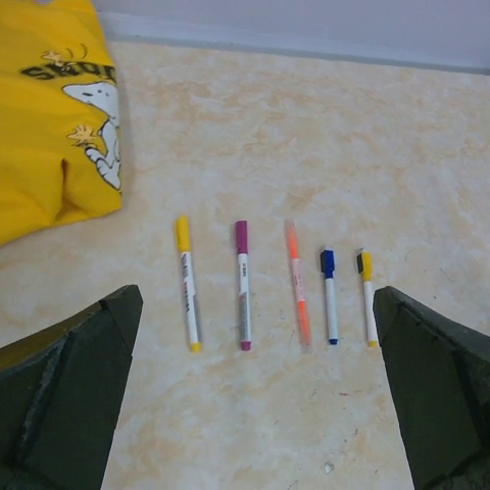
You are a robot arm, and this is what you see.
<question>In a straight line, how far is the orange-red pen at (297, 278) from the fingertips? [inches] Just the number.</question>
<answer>11.1</answer>
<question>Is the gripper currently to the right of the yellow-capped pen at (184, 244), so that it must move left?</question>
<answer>Yep</answer>
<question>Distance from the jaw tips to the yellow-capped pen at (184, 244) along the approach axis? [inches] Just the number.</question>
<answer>7.1</answer>
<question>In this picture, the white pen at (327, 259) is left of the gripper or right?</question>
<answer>right</answer>
